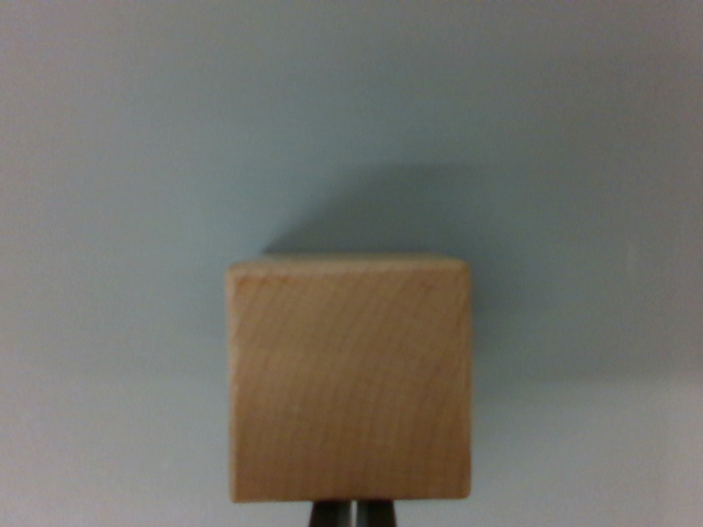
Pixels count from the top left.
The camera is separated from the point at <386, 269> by 117 millimeters.
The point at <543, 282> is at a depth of 163 millimeters.
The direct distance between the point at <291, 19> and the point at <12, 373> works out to 105 millimeters.
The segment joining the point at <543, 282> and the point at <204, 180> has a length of 84 millimeters.
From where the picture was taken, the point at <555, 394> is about 166 millimeters away.
